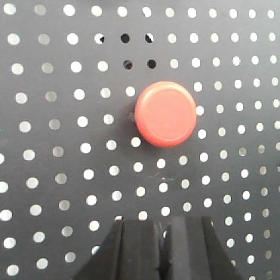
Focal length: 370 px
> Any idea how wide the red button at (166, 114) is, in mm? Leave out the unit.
38
